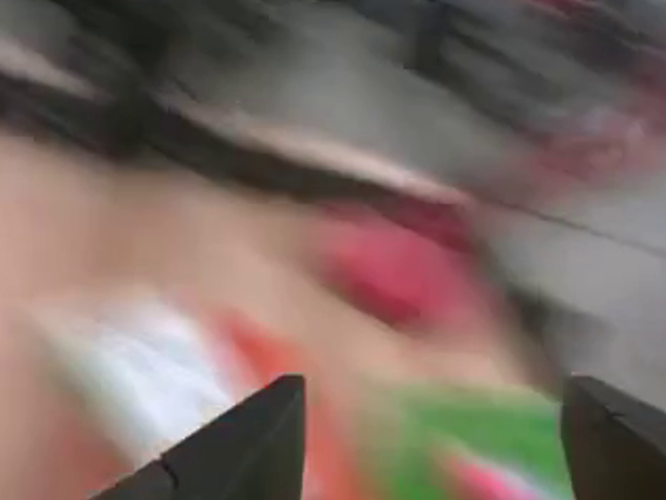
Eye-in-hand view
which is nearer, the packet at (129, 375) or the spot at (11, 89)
The packet at (129, 375)
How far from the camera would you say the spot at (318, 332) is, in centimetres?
51.7 centimetres
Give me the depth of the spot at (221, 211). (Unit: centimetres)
60.8 centimetres
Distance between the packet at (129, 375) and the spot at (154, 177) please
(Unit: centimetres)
32.2 centimetres
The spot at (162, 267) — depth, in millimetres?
501 millimetres
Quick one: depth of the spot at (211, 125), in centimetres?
70.3 centimetres
